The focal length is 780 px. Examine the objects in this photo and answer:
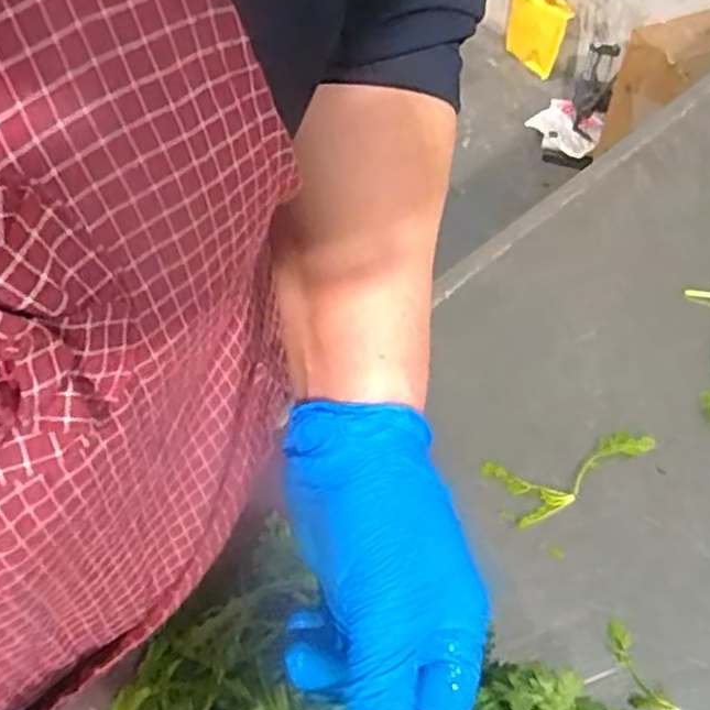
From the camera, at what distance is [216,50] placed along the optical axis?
18.2 centimetres

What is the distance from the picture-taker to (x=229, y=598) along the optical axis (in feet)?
1.462

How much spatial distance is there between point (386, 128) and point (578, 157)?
1.709 meters

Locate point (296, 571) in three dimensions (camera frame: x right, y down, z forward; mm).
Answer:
(-33, 127, 466)

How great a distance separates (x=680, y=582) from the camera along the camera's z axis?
0.475 m

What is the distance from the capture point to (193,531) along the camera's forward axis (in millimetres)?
316

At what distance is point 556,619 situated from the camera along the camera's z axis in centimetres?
46.2

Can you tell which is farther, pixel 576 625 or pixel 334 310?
pixel 576 625

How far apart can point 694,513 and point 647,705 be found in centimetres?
12.7

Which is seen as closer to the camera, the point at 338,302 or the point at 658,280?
the point at 338,302

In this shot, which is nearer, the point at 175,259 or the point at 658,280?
the point at 175,259

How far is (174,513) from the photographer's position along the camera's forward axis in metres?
0.303

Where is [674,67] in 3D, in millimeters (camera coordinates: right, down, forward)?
(568, -511, 1354)

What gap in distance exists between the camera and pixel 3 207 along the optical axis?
0.166 metres

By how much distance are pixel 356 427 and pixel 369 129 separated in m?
0.121

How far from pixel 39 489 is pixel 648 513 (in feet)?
1.335

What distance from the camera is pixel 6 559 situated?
21.0 centimetres

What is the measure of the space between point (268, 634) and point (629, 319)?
13.83 inches

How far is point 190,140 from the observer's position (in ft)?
0.611

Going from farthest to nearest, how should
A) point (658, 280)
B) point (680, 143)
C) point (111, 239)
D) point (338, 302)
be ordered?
1. point (680, 143)
2. point (658, 280)
3. point (338, 302)
4. point (111, 239)

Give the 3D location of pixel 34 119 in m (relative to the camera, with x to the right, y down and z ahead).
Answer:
(-0.066, -0.049, 0.163)

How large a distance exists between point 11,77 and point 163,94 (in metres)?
0.032

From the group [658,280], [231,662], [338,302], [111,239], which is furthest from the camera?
[658,280]
